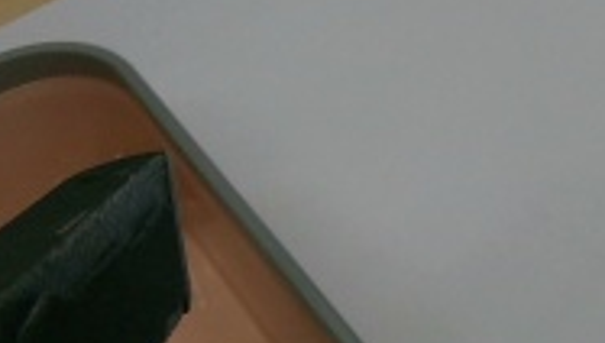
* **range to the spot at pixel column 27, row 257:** 0.07 m
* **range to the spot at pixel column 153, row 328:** 0.09 m
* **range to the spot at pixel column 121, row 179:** 0.09 m
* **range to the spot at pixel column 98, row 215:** 0.08 m
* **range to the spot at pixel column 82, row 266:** 0.08 m
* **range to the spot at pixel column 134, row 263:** 0.09 m
